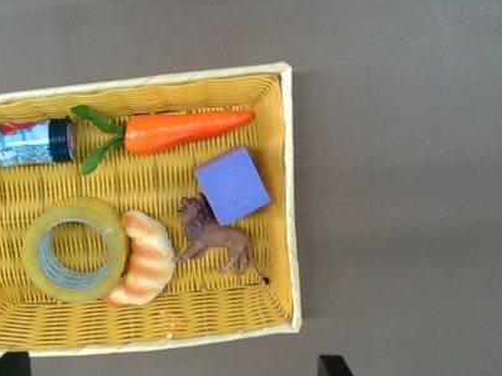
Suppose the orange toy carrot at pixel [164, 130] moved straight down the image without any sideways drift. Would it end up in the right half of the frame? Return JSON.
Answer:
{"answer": "no"}
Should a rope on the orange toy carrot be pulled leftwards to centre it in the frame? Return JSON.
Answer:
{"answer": "no"}
